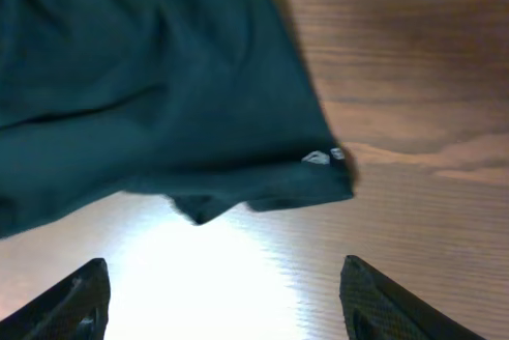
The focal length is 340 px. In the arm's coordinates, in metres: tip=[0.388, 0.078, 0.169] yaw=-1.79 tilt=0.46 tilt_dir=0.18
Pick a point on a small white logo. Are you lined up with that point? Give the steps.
Small white logo: at (319, 158)
Where the gripper would land: (264, 203)
Error right in the image: about 0.042 m
Error up in the image: about 0.037 m
Image right, in the arm's axes = (cos(yaw), sin(yaw)) = (cos(-1.79), sin(-1.79)) = (-0.217, -0.976)
Image up, in the arm's axes = (-sin(yaw), cos(yaw)) = (0.976, -0.217)
Move = error right * image right + error up * image up = 0.042 * (-0.217, -0.976) + 0.037 * (0.976, -0.217) = (0.027, -0.049) m
New position = tip + move = (0.388, 0.078) + (0.027, -0.049) = (0.415, 0.029) m
Distance to move = sqrt(0.027^2 + (-0.049)^2) = 0.056 m
Lined up (within 0.02 m)? 0.056 >= 0.02, so no
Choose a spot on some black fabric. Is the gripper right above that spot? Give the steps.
Black fabric: at (91, 86)
Where the gripper would land: (264, 203)
Error right in the image: about -0.146 m
Error up in the image: about 0.096 m
Image right, in the arm's axes = (cos(yaw), sin(yaw)) = (cos(-1.79), sin(-1.79)) = (-0.217, -0.976)
Image up, in the arm's axes = (-sin(yaw), cos(yaw)) = (0.976, -0.217)
Move = error right * image right + error up * image up = -0.146 * (-0.217, -0.976) + 0.096 * (0.976, -0.217) = (0.125, 0.122) m
New position = tip + move = (0.388, 0.078) + (0.125, 0.122) = (0.513, 0.200) m
Distance to move = sqrt(0.125^2 + 0.122^2) = 0.175 m
Lined up (within 0.02 m)? 0.175 >= 0.02, so no
